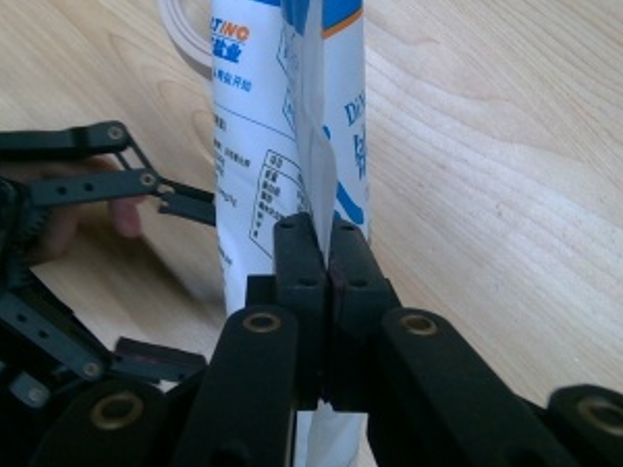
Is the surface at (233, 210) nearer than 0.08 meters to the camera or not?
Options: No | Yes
No
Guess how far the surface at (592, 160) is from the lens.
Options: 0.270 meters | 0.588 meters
0.270 meters
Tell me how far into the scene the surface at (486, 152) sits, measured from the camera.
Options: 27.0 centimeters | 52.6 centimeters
27.0 centimeters
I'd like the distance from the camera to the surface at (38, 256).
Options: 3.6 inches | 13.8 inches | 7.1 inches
7.1 inches
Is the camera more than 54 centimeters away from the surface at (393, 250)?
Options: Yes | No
No
